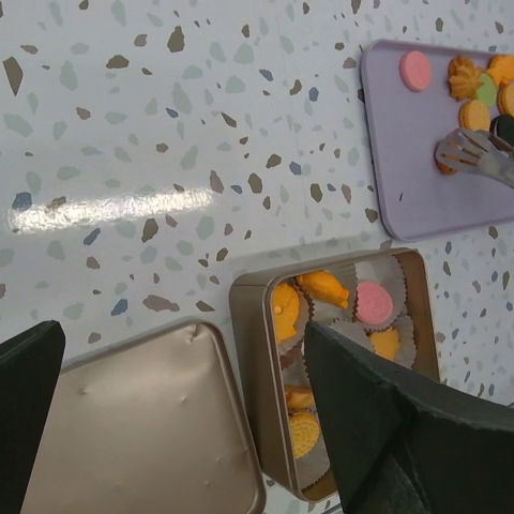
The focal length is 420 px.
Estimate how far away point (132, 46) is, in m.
0.332
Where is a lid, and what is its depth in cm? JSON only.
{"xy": [147, 434], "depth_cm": 32.5}
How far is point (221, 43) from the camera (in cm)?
36.8
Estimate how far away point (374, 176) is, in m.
0.447
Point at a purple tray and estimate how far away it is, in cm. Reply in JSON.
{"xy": [425, 202], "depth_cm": 48.0}
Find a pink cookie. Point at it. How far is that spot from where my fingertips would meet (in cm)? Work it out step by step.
Where the fingertips would meet: at (181, 329), depth ≈ 14.8 cm
Pink cookie: at (416, 69), depth ≈ 47.0 cm
Ahead = object depth - fingertip depth = 47.0 - 14.8 = 32.2 cm
Right of the fingertips ≈ 24.8 cm
Down from the fingertips ≈ -24.2 cm
Straight-line distance = sqrt(ahead^2 + right^2 + down^2) = sqrt(32.2^2 + 24.8^2 + (-24.2)^2) = 47.3 cm
